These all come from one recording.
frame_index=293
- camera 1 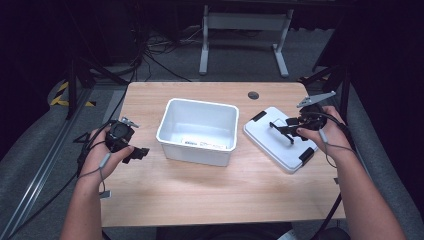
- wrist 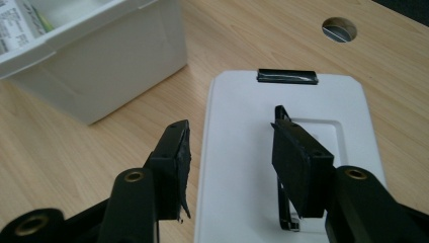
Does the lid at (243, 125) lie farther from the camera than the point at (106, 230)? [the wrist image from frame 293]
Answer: yes
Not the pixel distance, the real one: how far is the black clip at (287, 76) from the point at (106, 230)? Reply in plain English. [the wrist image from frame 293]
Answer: As the crow flies, the black clip at (287, 76) to the point at (106, 230) is 241 millimeters.
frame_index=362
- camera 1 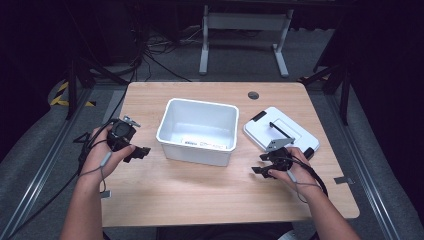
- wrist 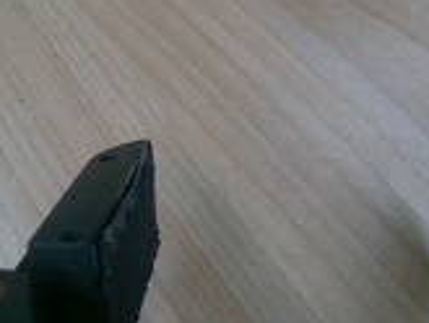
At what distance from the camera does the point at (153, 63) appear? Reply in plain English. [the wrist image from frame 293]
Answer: The distance from the camera to the point at (153, 63) is 243 millimeters.
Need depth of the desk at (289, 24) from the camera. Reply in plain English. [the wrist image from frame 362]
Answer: Along the camera's viewing axis, the desk at (289, 24) is 129 millimeters out.
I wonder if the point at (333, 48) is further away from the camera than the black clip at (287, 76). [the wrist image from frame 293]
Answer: yes
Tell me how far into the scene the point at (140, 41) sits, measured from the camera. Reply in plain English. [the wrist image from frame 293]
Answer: The depth of the point at (140, 41) is 207 millimeters.
